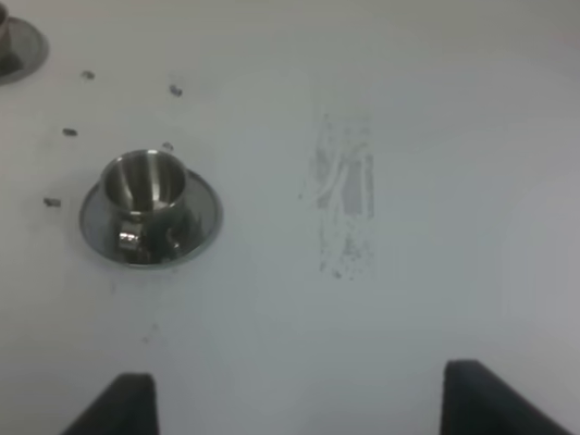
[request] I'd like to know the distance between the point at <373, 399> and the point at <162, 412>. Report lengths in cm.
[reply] 12.3 cm
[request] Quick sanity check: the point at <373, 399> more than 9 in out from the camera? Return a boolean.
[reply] true
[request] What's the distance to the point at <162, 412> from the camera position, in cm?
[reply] 37.1 cm
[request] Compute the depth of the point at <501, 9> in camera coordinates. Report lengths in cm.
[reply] 68.5 cm
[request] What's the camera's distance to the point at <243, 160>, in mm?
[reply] 511 mm
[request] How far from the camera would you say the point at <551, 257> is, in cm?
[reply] 47.2 cm
